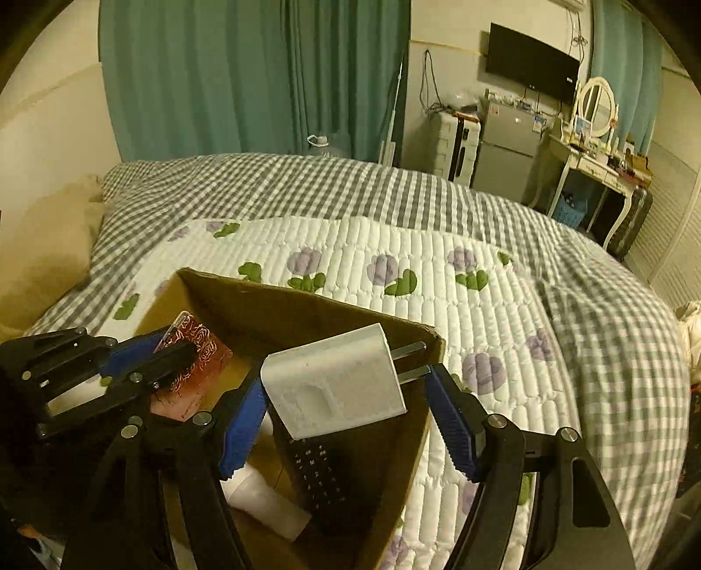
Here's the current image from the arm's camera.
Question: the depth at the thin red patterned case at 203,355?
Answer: approx. 16.1 cm

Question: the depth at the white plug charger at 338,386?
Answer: approx. 10.0 cm

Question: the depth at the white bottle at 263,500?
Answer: approx. 15.9 cm

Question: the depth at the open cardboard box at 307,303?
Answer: approx. 18.1 cm

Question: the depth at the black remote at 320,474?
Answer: approx. 18.4 cm

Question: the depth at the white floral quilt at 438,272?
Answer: approx. 32.2 cm

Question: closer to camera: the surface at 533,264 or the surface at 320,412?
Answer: the surface at 320,412

